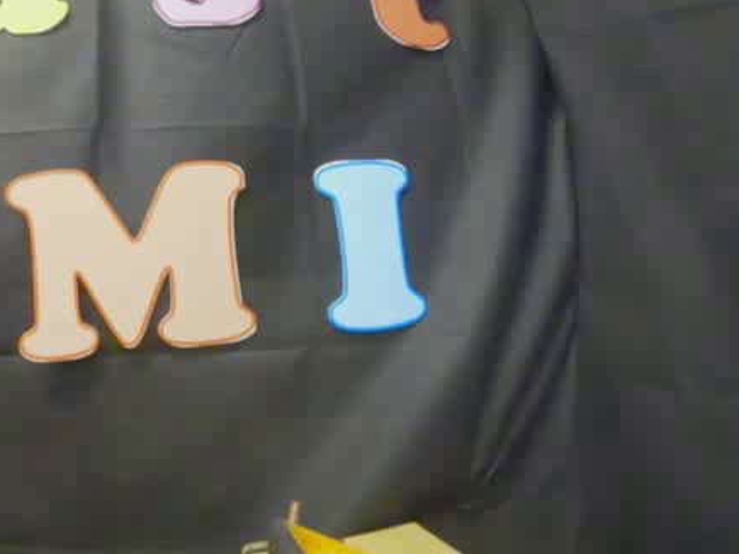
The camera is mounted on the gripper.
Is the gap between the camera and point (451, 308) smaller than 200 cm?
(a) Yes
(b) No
a
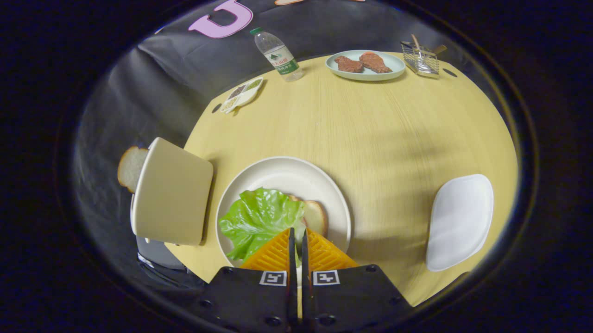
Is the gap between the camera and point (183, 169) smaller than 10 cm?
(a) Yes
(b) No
b
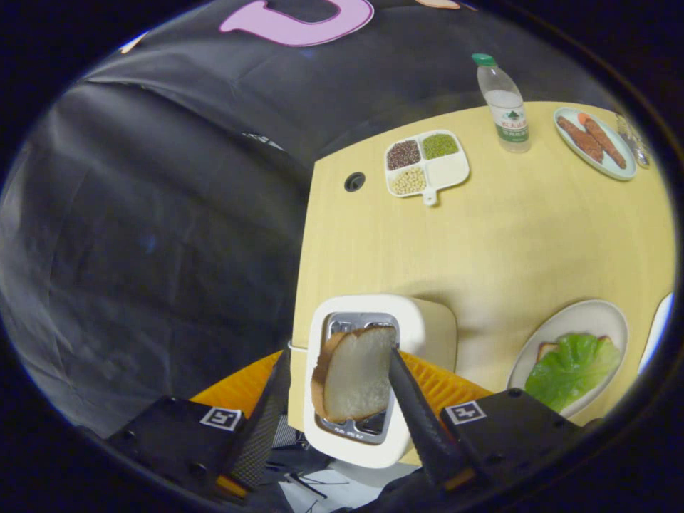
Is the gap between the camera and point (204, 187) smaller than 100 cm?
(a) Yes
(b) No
a
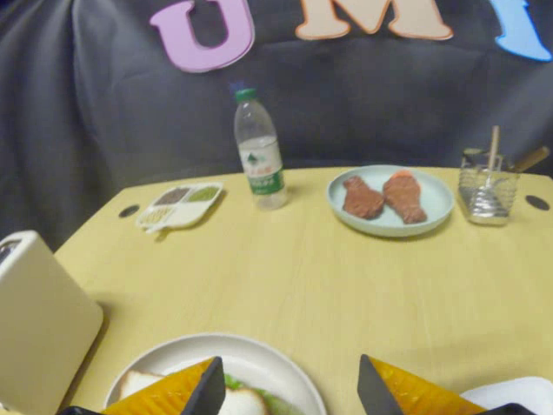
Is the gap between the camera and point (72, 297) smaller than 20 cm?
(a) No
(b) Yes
a
